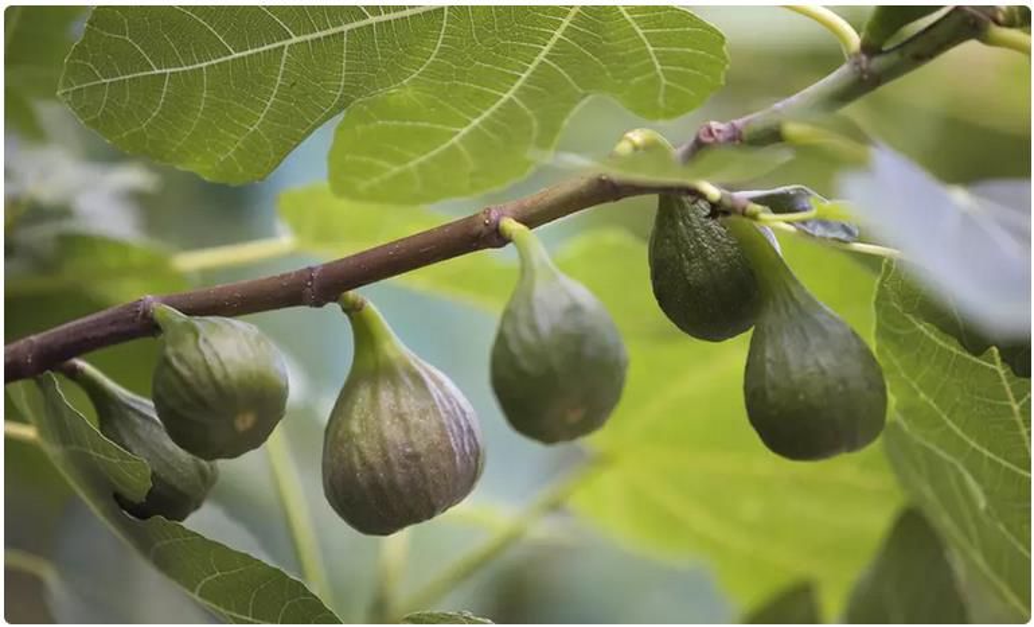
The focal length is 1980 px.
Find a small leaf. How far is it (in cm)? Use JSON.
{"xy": [959, 444], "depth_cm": 54.4}
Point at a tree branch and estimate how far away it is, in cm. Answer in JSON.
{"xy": [850, 80], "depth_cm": 46.8}
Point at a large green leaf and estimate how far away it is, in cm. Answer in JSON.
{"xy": [382, 81], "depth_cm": 49.8}
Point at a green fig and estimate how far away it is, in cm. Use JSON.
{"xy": [395, 433], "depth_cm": 45.9}
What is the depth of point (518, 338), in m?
0.457
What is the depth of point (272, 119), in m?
0.504
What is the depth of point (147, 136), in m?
0.502
